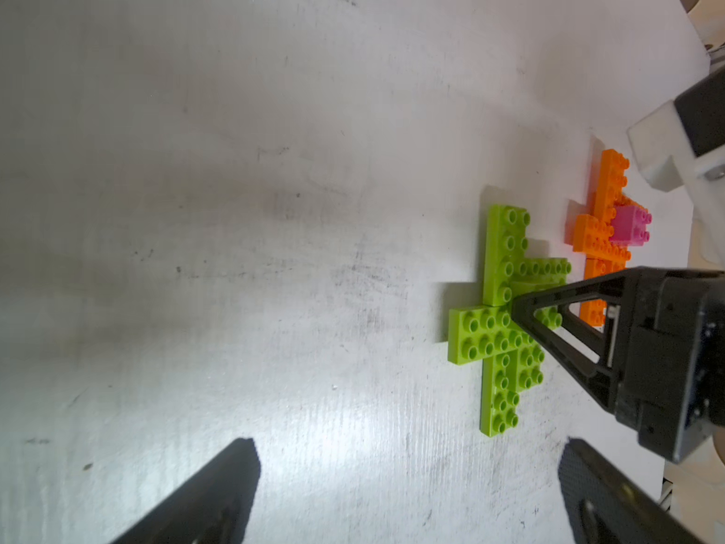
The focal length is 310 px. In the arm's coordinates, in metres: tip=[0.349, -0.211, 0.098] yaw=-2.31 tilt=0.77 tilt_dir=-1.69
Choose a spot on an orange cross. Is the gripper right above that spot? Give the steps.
Orange cross: pixel (602, 231)
Going straight down, the gripper lands at: (312, 379)
Offset right in the image ≈ 0.261 m
Offset up in the image ≈ 0.081 m
Image right, in the arm's axes = (cos(yaw), sin(yaw)) = (cos(-2.31), sin(-2.31)) = (-0.674, -0.739)
Image up, in the arm's axes = (-sin(yaw), cos(yaw)) = (0.739, -0.674)
Move = offset right × image right + offset up × image up = 0.261 × (-0.674, -0.739) + 0.081 × (0.739, -0.674) = (-0.116, -0.247) m
Target = tip + move = (0.349, -0.211) + (-0.116, -0.247) = (0.233, -0.458) m
Length of the move = √((-0.116)² + (-0.247)²) = 0.273 m
Lined up (within 0.02 m)? 0.273 ≥ 0.02, so no
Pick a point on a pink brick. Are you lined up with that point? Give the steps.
Pink brick: pixel (630, 226)
Going straight down, the gripper lands at: (312, 379)
Offset right in the image ≈ 0.281 m
Offset up in the image ≈ 0.085 m
Image right, in the arm's axes = (cos(yaw), sin(yaw)) = (cos(-2.31), sin(-2.31)) = (-0.674, -0.739)
Image up, in the arm's axes = (-sin(yaw), cos(yaw)) = (0.739, -0.674)
Move = offset right × image right + offset up × image up = 0.281 × (-0.674, -0.739) + 0.085 × (0.739, -0.674) = (-0.127, -0.265) m
Target = tip + move = (0.349, -0.211) + (-0.127, -0.265) = (0.222, -0.476) m
Length of the move = √((-0.127)² + (-0.265)²) = 0.294 m
Lined up (within 0.02 m)? 0.294 ≥ 0.02, so no
